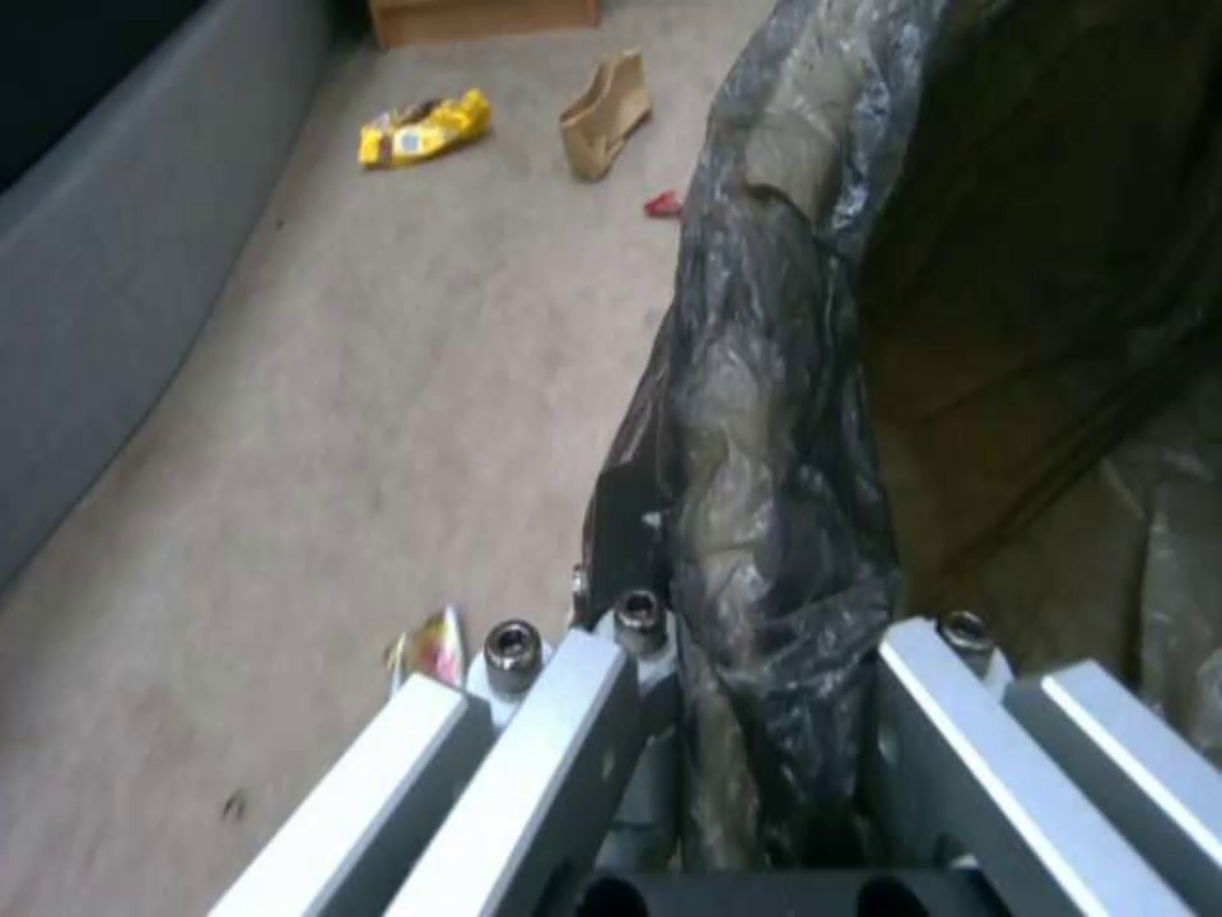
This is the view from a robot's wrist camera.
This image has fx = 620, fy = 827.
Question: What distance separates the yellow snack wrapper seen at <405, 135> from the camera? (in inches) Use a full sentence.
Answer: Measured from the camera, the yellow snack wrapper seen at <405, 135> is 33.9 in away.

